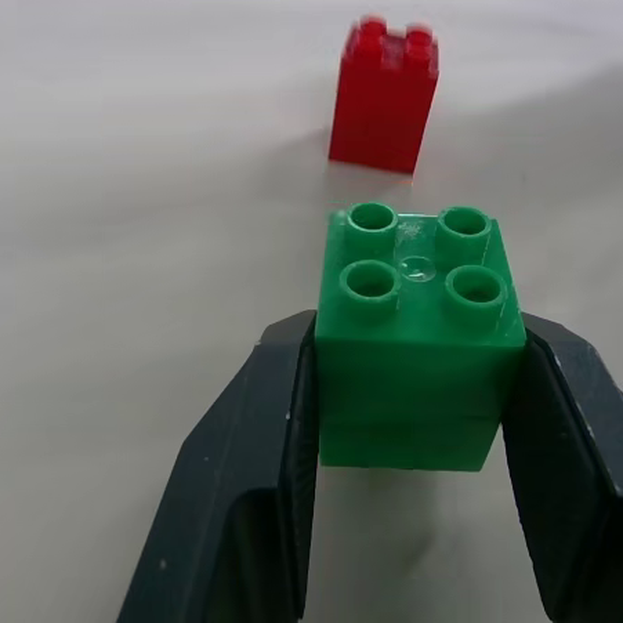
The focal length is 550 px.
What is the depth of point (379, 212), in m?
0.10
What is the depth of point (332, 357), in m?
0.08
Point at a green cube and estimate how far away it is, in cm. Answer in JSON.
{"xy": [416, 332], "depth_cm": 8.2}
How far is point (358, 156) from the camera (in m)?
0.20
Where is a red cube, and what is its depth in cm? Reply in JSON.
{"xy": [386, 93], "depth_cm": 18.0}
